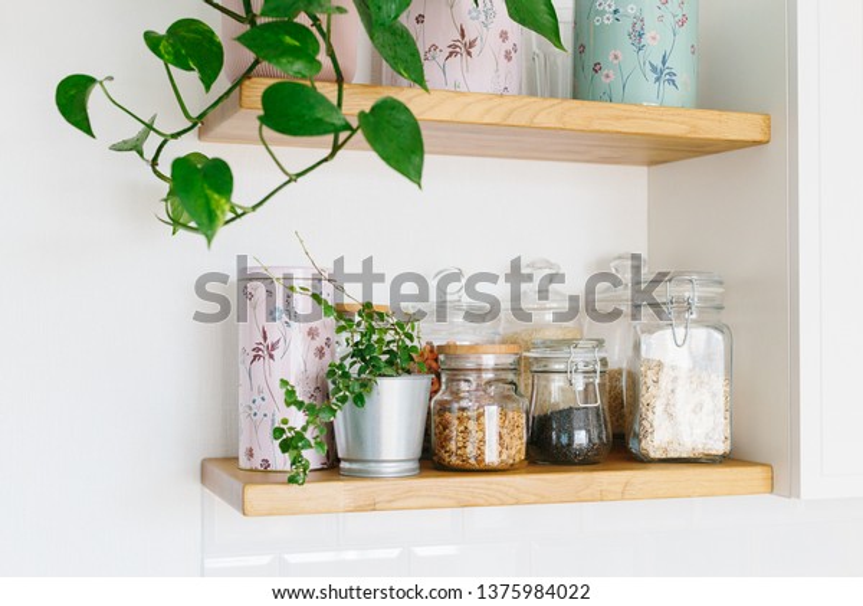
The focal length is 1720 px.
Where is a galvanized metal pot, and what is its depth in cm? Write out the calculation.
Pixel: (384, 429)
Endpoints: (353, 475), (425, 374)
Size in pixels = √((425 − 353)² + (475 − 374)²) = 124 px
Real size ≈ 11.5 cm
Depth = focal length × real size ÷ size in pixels = 1720 × 11.5 ÷ 124 = 159.5 cm
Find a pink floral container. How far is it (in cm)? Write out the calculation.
Pixel: (279, 357)
Endpoints: (272, 469), (288, 268)
Size in pixels = √((288 − 272)² + (469 − 268)²) = 202 px
Real size ≈ 19.3 cm
Depth = focal length × real size ÷ size in pixels = 1720 × 19.3 ÷ 202 = 164.3 cm
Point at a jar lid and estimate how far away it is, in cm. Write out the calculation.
Pixel: (479, 349)
Endpoints: (437, 350), (519, 349)
Size in pixels = √((519 − 437)² + (350 − 349)²) = 82 px
Real size ≈ 7.9 cm
Depth = focal length × real size ÷ size in pixels = 1720 × 7.9 ÷ 82 = 165.7 cm
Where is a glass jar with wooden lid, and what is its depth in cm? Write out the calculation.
Pixel: (479, 409)
Endpoints: (478, 469), (481, 346)
Size in pixels = √((481 − 478)² + (469 − 346)²) = 123 px
Real size ≈ 11.9 cm
Depth = focal length × real size ÷ size in pixels = 1720 × 11.9 ÷ 123 = 166.4 cm
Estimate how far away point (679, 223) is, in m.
1.889
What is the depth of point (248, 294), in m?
1.650
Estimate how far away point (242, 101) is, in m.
1.553
